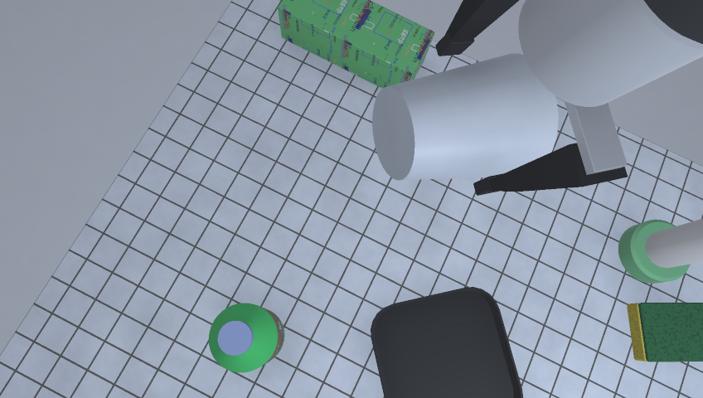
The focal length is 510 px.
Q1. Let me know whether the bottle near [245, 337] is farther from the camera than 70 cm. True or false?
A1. False

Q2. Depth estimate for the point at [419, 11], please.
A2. 168.6 cm from the camera.

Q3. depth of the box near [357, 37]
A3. Depth: 63.8 cm.

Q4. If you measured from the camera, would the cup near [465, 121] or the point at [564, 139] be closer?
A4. I'd say the cup near [465, 121].

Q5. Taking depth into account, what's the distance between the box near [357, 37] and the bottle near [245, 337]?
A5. Roughly 38.7 cm.

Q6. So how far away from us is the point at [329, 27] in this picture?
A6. About 63.9 cm from the camera.

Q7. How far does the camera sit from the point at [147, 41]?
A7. It's about 160.2 cm away.

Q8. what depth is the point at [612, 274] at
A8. 65.5 cm from the camera.

